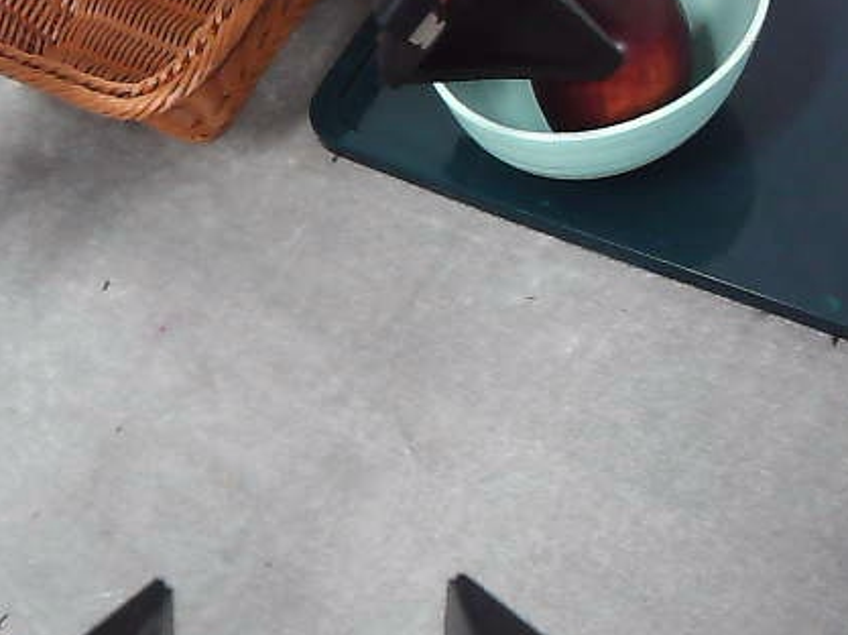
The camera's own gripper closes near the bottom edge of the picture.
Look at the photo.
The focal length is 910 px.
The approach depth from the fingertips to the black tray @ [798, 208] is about 22.6 cm.
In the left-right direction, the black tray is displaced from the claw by 17.6 cm right.
